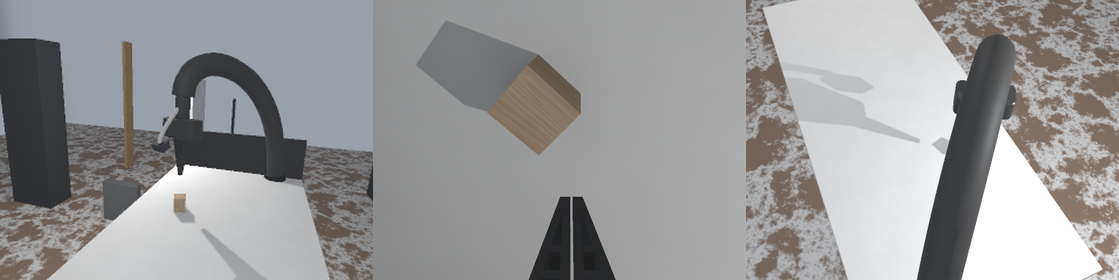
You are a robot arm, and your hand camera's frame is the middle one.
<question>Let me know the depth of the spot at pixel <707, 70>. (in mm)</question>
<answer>192 mm.</answer>
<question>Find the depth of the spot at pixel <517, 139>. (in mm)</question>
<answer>222 mm.</answer>
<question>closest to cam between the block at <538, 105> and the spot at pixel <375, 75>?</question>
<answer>The block at <538, 105>.</answer>
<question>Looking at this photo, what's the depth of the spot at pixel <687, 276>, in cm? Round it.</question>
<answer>27 cm.</answer>
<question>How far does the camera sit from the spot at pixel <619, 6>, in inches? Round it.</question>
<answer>7 in.</answer>
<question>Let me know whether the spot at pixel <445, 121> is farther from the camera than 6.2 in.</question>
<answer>Yes.</answer>
